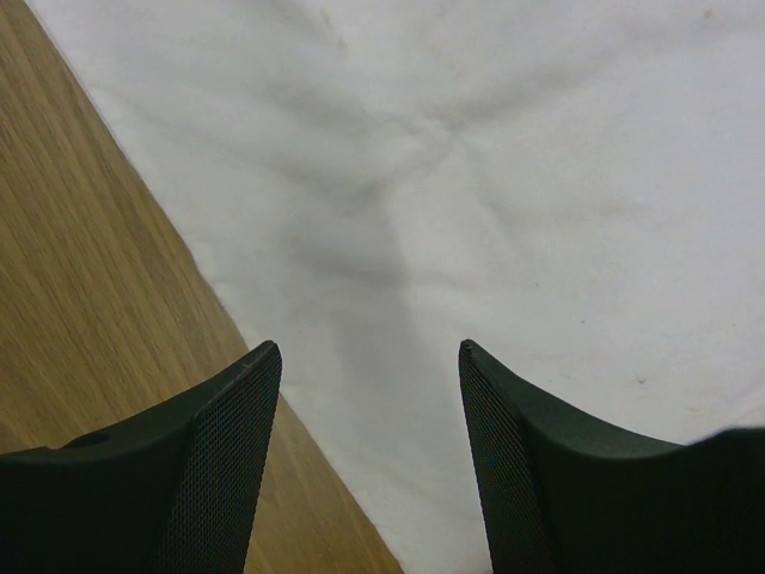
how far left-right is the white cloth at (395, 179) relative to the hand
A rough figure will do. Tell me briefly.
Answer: Should be 1 cm right.
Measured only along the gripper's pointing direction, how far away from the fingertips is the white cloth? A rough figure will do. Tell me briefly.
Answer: Looks like 8 cm.
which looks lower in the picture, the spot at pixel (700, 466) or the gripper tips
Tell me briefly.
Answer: In the picture, the spot at pixel (700, 466) appears lower than the gripper tips.
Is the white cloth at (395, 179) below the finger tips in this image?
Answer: No.
